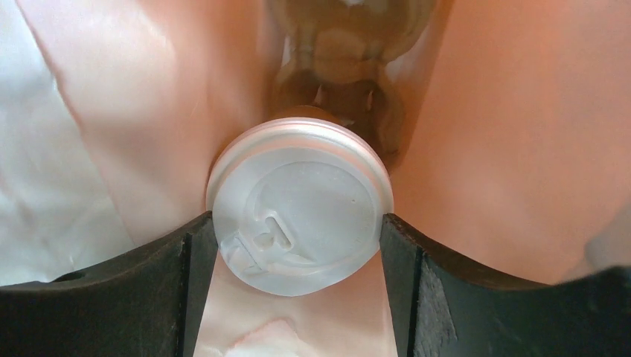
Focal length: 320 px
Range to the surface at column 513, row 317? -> 51 millimeters
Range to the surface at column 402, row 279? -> 111 millimeters
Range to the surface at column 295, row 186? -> 137 millimeters
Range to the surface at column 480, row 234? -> 179 millimeters
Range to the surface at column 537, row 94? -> 153 millimeters
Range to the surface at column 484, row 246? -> 181 millimeters
